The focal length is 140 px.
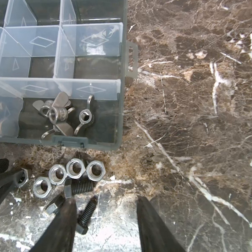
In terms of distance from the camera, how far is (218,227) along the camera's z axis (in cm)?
18.2

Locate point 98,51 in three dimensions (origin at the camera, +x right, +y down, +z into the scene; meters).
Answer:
(-0.042, -0.101, 0.202)

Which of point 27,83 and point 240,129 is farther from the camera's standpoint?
point 240,129

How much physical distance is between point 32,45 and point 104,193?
21.4 cm

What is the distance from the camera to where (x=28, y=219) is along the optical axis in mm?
172

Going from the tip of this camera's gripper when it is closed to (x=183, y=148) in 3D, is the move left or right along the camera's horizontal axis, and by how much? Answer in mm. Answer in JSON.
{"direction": "right", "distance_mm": 86}

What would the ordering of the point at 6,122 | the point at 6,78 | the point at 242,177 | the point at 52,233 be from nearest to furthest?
the point at 52,233
the point at 6,78
the point at 6,122
the point at 242,177

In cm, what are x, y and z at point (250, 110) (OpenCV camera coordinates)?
(15.9, -1.9, 20.8)

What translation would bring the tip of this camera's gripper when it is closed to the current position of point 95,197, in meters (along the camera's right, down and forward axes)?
(-0.026, 0.038, 0.087)

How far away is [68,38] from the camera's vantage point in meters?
0.172

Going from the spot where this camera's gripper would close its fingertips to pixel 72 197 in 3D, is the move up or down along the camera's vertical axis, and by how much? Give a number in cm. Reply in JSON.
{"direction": "down", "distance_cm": 3.8}

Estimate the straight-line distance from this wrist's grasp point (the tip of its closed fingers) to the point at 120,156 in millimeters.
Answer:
97

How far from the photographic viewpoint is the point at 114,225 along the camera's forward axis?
176 millimetres

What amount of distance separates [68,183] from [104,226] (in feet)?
0.222

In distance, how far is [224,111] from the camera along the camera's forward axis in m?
0.206

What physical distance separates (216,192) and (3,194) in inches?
9.95

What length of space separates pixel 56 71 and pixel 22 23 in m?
0.114

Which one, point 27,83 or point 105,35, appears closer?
point 27,83

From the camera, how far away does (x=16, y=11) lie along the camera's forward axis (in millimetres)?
169

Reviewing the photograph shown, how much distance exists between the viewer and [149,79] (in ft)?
0.690

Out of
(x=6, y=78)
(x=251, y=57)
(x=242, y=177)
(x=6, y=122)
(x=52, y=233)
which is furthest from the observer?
(x=251, y=57)

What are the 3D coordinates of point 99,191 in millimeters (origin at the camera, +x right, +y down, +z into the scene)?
(-35, 80, 182)

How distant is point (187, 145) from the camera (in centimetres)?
19.6

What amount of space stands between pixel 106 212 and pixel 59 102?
142 millimetres

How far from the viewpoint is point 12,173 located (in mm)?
152

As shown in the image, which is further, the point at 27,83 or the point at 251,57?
the point at 251,57

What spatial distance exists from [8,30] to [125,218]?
10.28 inches
